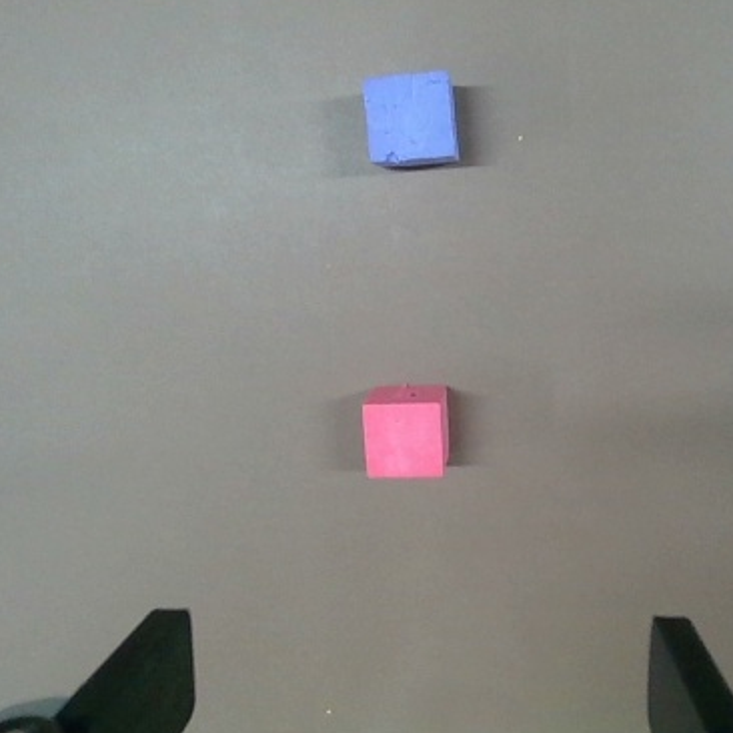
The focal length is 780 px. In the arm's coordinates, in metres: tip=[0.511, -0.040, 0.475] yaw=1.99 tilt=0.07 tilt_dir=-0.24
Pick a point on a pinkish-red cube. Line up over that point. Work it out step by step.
Pinkish-red cube: pixel (405, 417)
Going straight down, the gripper lands at: (485, 357)
Error right in the picture ≈ -0.060 m
Error up in the picture ≈ -0.038 m
Picture right, in the arm's axes = (cos(yaw), sin(yaw)) = (cos(1.99), sin(1.99)) = (-0.407, 0.913)
Picture up, in the arm's axes = (-sin(yaw), cos(yaw)) = (-0.913, -0.407)
Move = error right × picture right + error up × picture up = -0.060 × (-0.407, 0.913) + (-0.038) × (-0.913, -0.407) = (0.059, -0.039) m
New position = tip + move = (0.511, -0.040) + (0.059, -0.039) = (0.570, -0.079) m
Distance to move = √(0.059² + (-0.039)²) = 0.071 m
Lined up before moving (within 0.02 m)? 0.071 ≥ 0.02, so no
